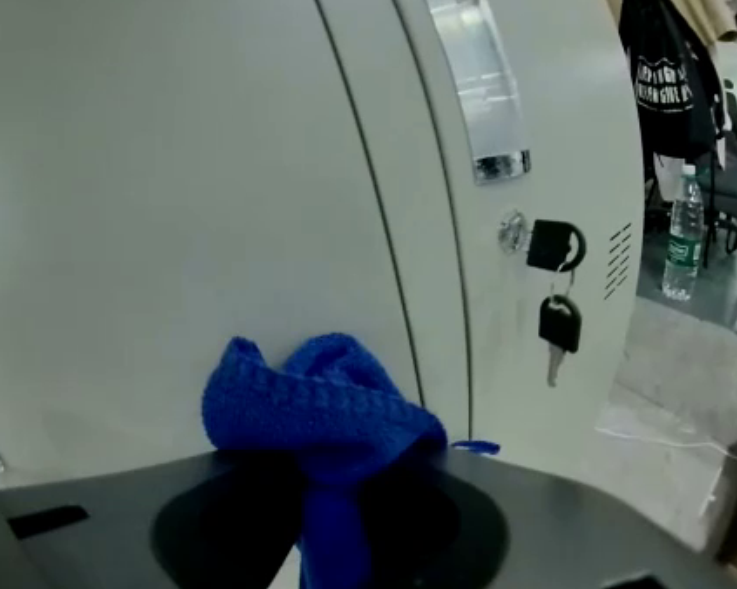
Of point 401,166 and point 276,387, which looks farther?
point 401,166

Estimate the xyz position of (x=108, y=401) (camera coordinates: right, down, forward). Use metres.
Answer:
(-0.095, 0.039, 0.065)

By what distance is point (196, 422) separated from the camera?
3.22 inches

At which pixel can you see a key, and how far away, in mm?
(558, 284), 154 mm

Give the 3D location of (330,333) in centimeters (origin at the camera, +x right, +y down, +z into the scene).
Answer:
(-1.4, 1.4, 9.5)

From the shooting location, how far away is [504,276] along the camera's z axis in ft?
0.419

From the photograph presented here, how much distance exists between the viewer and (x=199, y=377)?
0.258 feet

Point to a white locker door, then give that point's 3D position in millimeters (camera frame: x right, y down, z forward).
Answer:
[155,152], at (-60, -43, 57)

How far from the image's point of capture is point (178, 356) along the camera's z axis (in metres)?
0.074

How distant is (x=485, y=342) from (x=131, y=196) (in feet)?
0.535

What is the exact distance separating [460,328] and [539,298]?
6.4cm

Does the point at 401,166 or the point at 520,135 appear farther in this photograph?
the point at 520,135

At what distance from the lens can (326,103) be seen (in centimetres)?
7.4

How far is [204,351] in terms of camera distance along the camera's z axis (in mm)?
78

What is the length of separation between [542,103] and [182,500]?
21.4cm

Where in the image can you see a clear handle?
[473,67]

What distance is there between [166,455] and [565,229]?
193 mm

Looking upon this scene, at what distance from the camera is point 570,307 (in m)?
0.102

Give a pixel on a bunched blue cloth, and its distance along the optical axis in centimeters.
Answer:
[316, 408], 6.2 centimeters

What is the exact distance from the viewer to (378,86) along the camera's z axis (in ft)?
0.261

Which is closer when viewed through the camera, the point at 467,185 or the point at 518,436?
the point at 467,185
